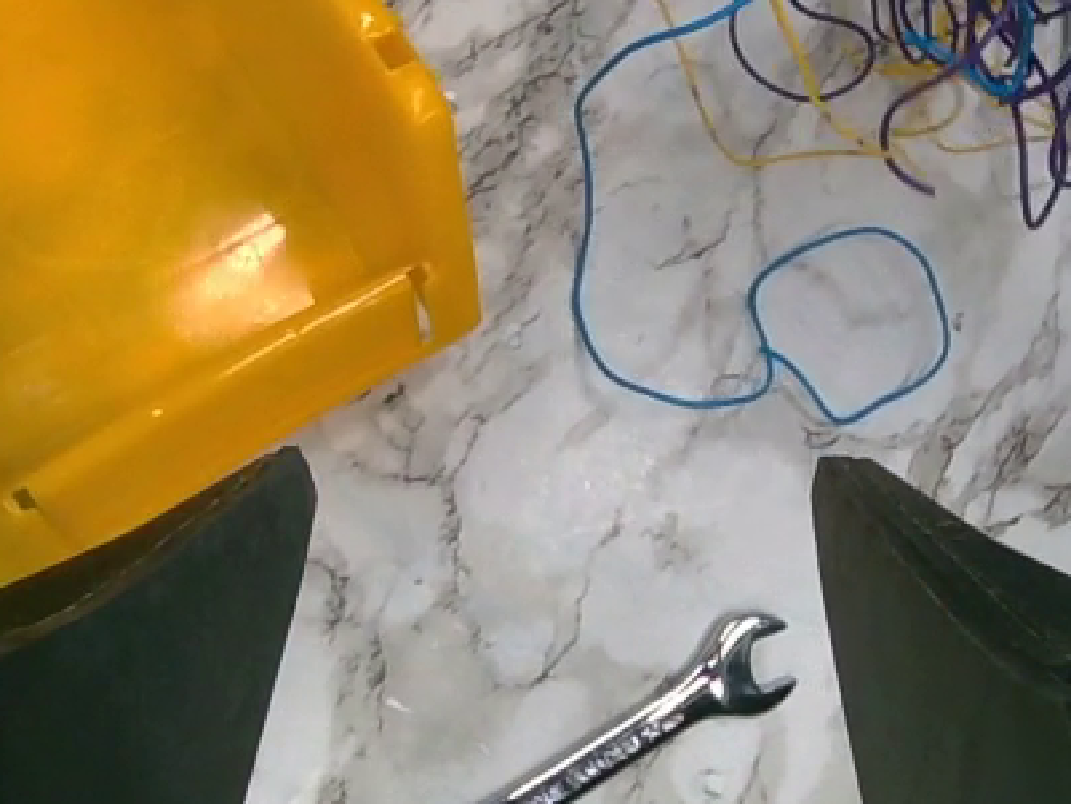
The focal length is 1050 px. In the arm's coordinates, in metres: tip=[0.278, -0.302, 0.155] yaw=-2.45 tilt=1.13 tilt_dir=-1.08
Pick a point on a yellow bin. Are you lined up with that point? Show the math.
Yellow bin: pixel (110, 193)
Spot straight below the gripper: (395, 530)
Offset right in the image ≈ -0.075 m
Offset up in the image ≈ 0.080 m
Image right, in the arm's axes = (cos(yaw), sin(yaw)) = (cos(-2.45), sin(-2.45)) = (-0.770, -0.638)
Image up, in the arm's axes = (-sin(yaw), cos(yaw)) = (0.638, -0.770)
Move = offset right × image right + offset up × image up = -0.075 × (-0.770, -0.638) + 0.080 × (0.638, -0.770) = (0.109, -0.014) m
Target = tip + move = (0.278, -0.302) + (0.109, -0.014) = (0.387, -0.316) m
Length of the move = √(0.109² + (-0.014)²) = 0.110 m
Lined up (within 0.02 m)? 0.110 ≥ 0.02, so no
